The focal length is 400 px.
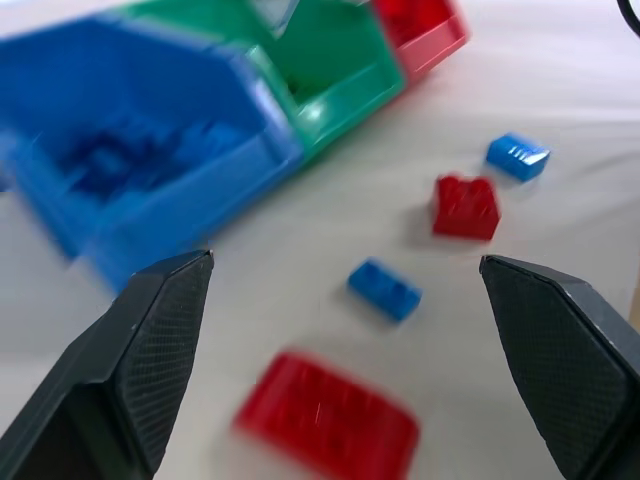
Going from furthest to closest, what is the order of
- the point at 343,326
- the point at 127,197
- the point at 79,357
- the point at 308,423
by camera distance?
the point at 127,197, the point at 343,326, the point at 308,423, the point at 79,357

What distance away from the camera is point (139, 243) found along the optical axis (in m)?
0.171

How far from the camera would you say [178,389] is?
0.252ft

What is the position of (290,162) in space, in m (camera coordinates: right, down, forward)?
(-0.017, -0.045, 0.224)

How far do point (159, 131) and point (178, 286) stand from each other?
9.09 inches

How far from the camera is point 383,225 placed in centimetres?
22.9

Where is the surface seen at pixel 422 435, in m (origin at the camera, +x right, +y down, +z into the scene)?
(0.037, 0.071, 0.142)

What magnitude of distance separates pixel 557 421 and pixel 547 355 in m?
0.012

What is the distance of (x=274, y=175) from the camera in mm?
216

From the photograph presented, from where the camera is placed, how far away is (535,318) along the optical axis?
7.9cm

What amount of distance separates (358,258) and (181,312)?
14.1cm

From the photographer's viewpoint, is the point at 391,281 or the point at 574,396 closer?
the point at 574,396

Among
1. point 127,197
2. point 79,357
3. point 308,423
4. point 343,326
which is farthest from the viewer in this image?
point 127,197

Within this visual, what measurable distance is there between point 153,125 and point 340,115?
0.433 ft

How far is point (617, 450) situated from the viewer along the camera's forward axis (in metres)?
0.060

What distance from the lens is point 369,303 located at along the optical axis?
0.191m

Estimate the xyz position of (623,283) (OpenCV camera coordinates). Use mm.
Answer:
(150, 21, 193)

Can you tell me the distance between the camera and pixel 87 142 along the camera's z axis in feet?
0.848

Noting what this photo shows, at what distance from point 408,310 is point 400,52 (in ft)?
0.701

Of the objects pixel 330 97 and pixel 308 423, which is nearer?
pixel 308 423

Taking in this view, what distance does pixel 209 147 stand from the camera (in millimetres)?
228

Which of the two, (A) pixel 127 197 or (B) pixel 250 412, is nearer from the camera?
(B) pixel 250 412

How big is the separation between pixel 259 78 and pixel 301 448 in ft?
0.596
